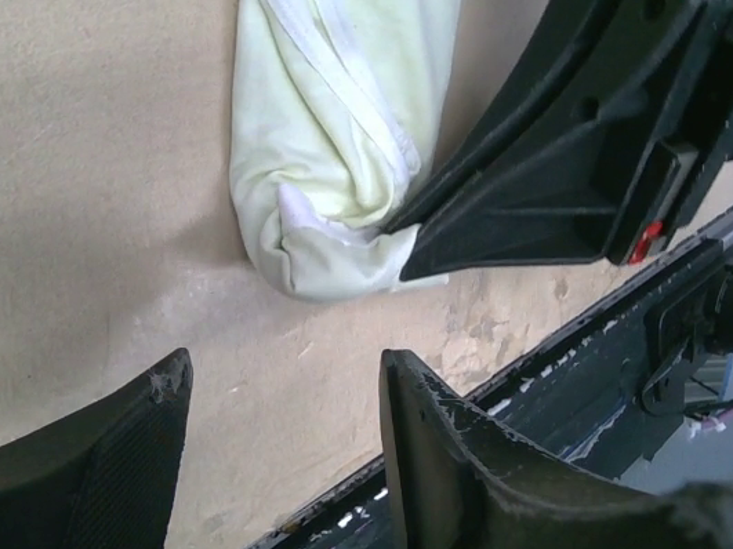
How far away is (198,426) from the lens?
0.645 feet

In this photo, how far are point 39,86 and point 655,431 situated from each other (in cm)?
43.9

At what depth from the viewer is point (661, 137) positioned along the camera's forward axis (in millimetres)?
197

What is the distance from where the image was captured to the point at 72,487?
0.245 ft

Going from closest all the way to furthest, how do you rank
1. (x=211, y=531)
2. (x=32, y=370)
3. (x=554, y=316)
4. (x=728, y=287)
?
(x=32, y=370) → (x=211, y=531) → (x=554, y=316) → (x=728, y=287)

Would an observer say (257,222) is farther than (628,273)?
No

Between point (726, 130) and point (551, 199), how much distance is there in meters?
0.06

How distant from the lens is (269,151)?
0.610 feet

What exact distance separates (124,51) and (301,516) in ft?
0.59

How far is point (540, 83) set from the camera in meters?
0.20

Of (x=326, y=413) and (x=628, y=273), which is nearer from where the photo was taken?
(x=326, y=413)

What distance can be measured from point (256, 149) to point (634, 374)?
0.33 metres

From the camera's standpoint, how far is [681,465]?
486 millimetres

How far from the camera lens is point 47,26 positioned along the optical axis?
0.15 m

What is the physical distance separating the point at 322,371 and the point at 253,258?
0.06 meters

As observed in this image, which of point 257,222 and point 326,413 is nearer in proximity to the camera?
point 257,222

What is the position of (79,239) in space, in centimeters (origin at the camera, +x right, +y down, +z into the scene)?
(-8.1, -1.0, 16.1)

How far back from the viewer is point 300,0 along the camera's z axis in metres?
0.18

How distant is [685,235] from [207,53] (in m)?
0.39

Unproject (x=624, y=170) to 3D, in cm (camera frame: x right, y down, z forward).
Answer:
(8.7, -3.6, 20.6)

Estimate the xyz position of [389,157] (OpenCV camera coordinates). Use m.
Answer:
(0.008, -0.041, 0.210)

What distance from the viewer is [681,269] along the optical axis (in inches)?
16.75

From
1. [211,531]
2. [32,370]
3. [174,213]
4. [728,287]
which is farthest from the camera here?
[728,287]
